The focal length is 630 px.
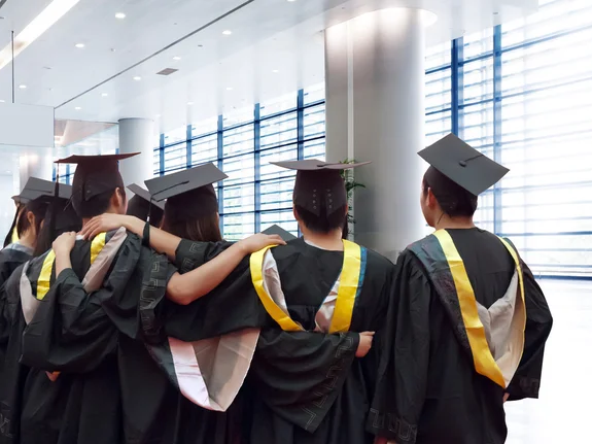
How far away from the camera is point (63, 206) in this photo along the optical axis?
11.0 feet

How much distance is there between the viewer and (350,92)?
1063 centimetres

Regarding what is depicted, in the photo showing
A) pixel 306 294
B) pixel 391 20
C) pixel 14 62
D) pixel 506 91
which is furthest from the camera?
pixel 506 91

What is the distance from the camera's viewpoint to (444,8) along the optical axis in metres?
10.2

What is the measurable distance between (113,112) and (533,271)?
1229cm

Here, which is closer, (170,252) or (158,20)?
(170,252)

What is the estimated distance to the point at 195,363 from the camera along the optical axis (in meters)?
2.44

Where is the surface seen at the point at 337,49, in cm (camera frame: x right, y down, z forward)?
(72, -300, 1096)

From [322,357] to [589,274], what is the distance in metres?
15.7

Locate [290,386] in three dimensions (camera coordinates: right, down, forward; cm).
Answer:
(-2, 61, 234)

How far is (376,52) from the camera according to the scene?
1015 cm

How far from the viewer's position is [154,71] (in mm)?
13859

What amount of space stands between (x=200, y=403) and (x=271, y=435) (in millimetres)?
303

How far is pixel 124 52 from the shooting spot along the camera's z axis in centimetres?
1239

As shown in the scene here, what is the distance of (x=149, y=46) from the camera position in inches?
476

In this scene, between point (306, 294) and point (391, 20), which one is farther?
point (391, 20)

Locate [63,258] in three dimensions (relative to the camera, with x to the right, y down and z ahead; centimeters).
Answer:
(-95, 15, 259)

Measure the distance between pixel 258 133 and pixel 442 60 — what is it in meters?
6.06

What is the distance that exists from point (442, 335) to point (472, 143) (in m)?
13.9

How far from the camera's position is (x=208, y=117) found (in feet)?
64.0

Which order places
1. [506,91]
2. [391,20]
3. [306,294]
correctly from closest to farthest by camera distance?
[306,294] → [391,20] → [506,91]

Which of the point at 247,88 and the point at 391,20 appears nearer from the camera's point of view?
the point at 391,20

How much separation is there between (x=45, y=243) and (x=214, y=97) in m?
14.1
